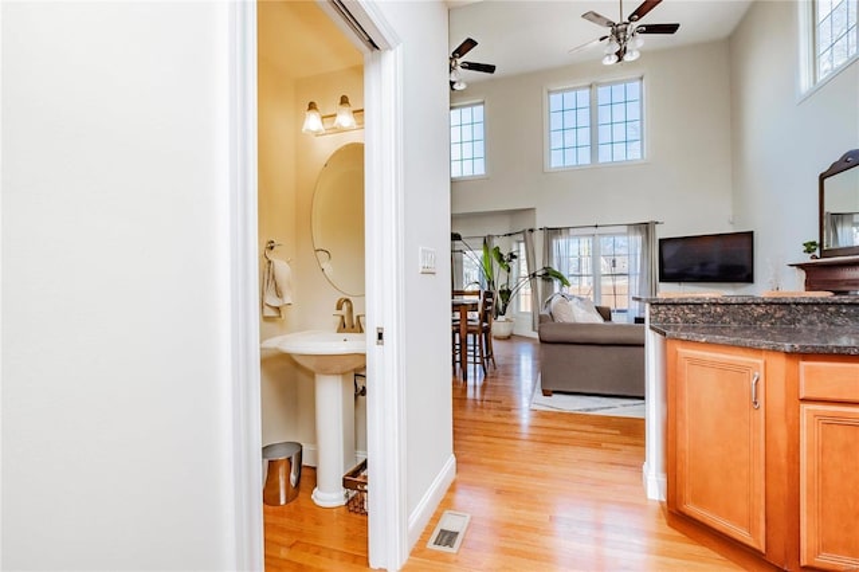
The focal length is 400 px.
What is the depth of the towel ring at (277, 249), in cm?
227.5
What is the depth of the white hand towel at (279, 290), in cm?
225.4
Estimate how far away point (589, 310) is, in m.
4.32
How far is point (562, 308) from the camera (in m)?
4.32
